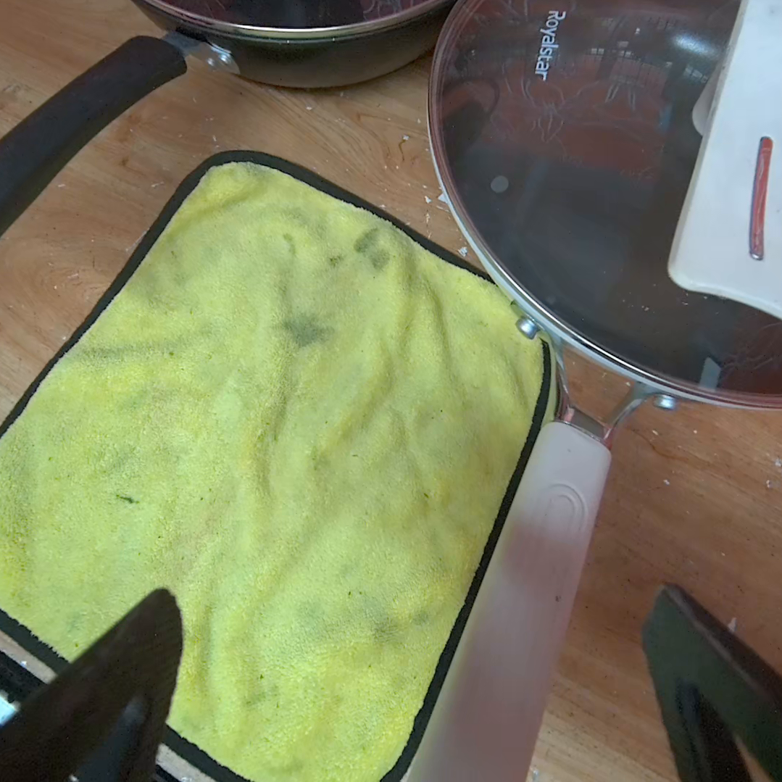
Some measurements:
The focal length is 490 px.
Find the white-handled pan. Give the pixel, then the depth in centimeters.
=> (x=550, y=515), 18.2 centimeters
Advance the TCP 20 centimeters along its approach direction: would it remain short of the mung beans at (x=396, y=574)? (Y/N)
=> not visible
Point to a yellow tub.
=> no yellow tub in view
